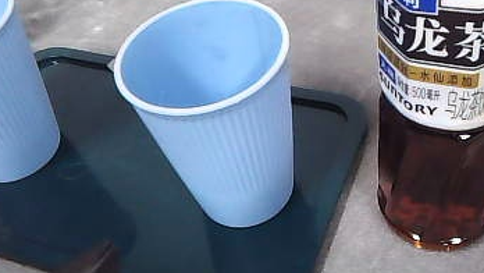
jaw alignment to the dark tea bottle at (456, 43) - 2.1 in to the right, then 0.5 in up.
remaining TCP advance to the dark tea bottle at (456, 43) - 4.4 in.
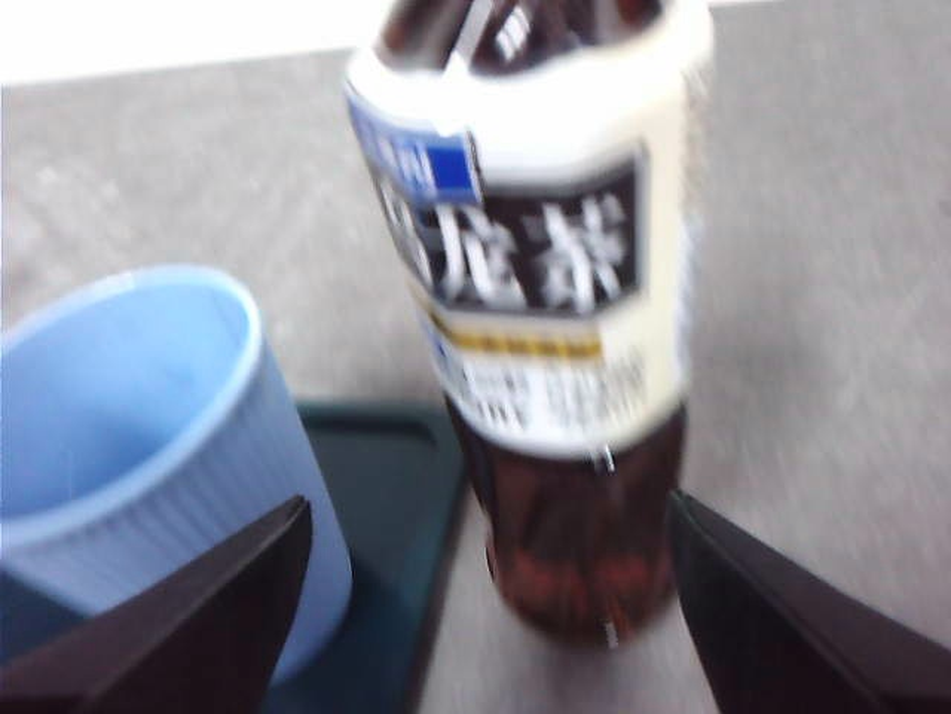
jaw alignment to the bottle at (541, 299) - 0.3 in to the right, then 1.7 in up.
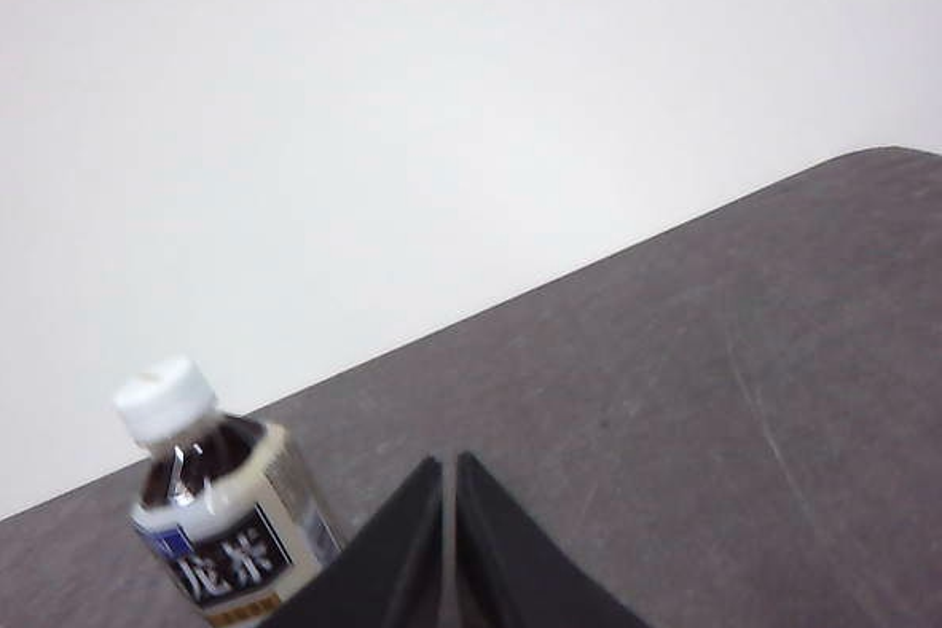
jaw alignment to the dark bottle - 2.9 in to the left, then 3.0 in down.
